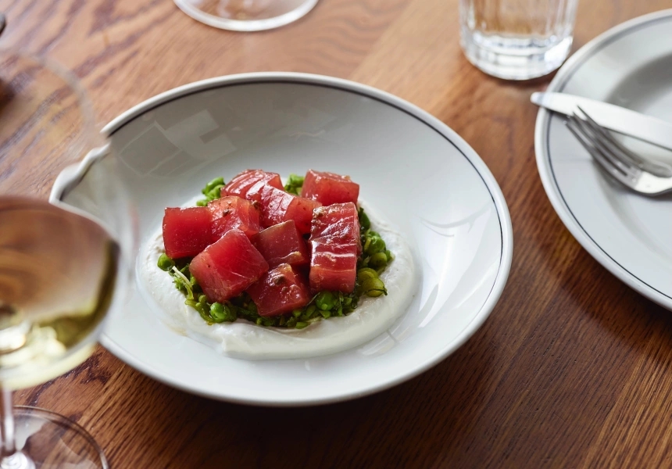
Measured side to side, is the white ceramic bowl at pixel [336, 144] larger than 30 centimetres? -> No
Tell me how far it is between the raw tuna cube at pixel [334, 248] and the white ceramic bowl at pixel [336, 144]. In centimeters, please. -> Best guess: 9.8 centimetres.
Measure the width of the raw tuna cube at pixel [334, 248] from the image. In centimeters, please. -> I'd say 2.2 centimetres.
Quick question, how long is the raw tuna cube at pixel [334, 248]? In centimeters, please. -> close to 3.8 centimetres
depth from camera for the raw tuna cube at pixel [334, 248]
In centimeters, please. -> The camera is 46.8 centimetres from the raw tuna cube at pixel [334, 248].
